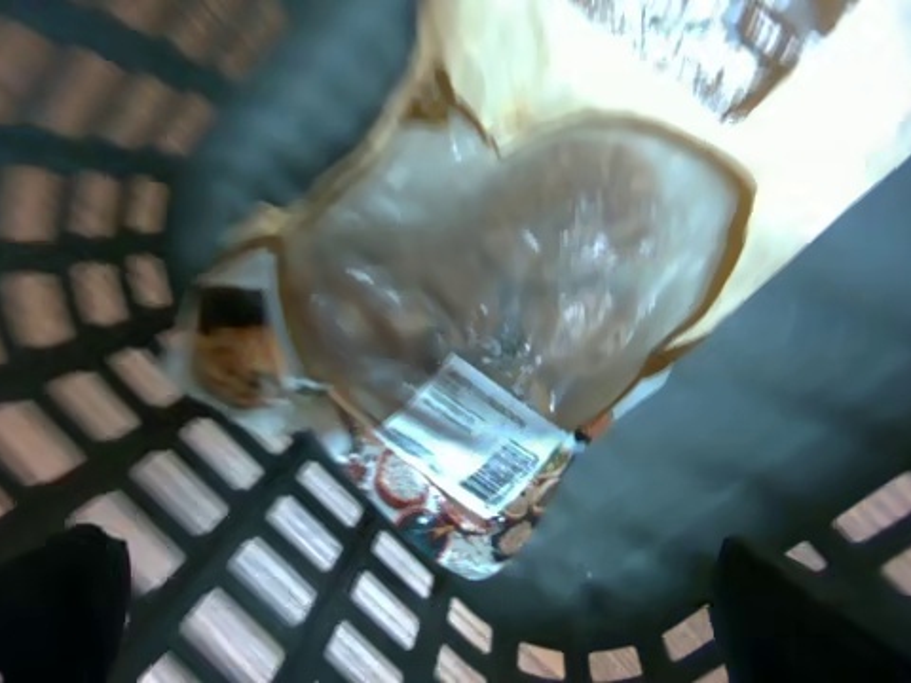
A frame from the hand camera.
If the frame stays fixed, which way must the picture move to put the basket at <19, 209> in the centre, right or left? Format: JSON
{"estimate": "right"}
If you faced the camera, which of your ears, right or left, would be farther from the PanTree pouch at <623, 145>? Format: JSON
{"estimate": "right"}
